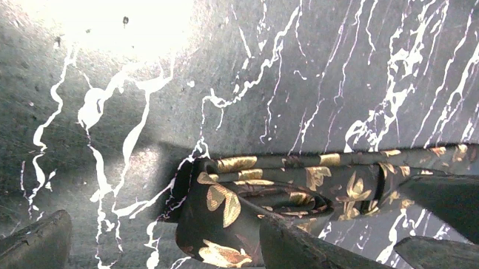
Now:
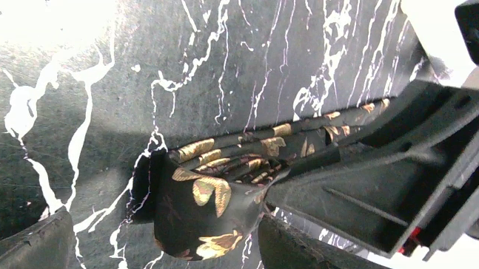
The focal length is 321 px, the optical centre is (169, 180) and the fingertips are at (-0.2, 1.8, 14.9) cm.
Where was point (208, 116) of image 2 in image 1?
[253, 134]
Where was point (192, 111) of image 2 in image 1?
[238, 127]
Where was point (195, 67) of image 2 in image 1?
[245, 89]
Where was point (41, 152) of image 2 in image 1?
[101, 143]
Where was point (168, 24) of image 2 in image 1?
[224, 49]
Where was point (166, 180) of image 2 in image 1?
[194, 182]
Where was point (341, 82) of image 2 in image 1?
[406, 120]
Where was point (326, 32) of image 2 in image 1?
[390, 69]
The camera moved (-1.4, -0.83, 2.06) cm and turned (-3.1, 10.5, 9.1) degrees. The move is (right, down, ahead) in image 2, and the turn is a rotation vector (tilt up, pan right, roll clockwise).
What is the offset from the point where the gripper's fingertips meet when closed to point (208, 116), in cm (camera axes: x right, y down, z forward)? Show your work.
Same point in image 1: (253, 134)
Lens distortion: small
With the camera's turn undone = (253, 134) rotated by (3.1, -10.5, -9.1) degrees = (184, 110)
Shift in x = 184 - 208 = -24 px
Pixels from centre = 184 - 169 = 15 px
Depth = (focal length * move right - pixels from centre * move ahead) / shift = (321 * (-1.4) - 15 * 2.06) / (-24) = (-449.4 - 30.9) / (-24) = -480.3 / (-24) = 20.0 cm
Right of the camera = (x - centre x) * depth / focal length = (208 - 169) * 20.0 / 321 = 2.4 cm
Down from the camera = (y - centre y) * depth / focal length = (116 - 180) * 20.0 / 321 = -4.0 cm
From the fingertips = (right, down, depth) - fingertips = (2.4, -4.0, 20.0) - (-0.2, 1.8, 14.9) = (2.6, -5.8, 5.1) cm
Between the fingers? no
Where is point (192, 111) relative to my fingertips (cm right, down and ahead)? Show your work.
Same point in image 1: (238, 127)
Lens distortion: small
With the camera's turn undone = (238, 127) rotated by (3.1, -10.5, -9.1) degrees = (168, 105)
Shift in x = 168 - 192 = -24 px
Pixels from centre = 168 - 169 = -1 px
Depth = (focal length * move right - pixels from centre * move ahead) / shift = (321 * (-1.4) - (-1) * 2.06) / (-24) = (-449.4 - (-2.06)) / (-24) = -447.34 / (-24) = 18.6 cm
Right of the camera = (x - centre x) * depth / focal length = (192 - 169) * 18.6 / 321 = 1.3 cm
Down from the camera = (y - centre y) * depth / focal length = (111 - 180) * 18.6 / 321 = -4.0 cm
From the fingertips = (right, down, depth) - fingertips = (1.3, -4.0, 18.6) - (-0.2, 1.8, 14.9) = (1.5, -5.8, 3.7) cm
Between the fingers? no
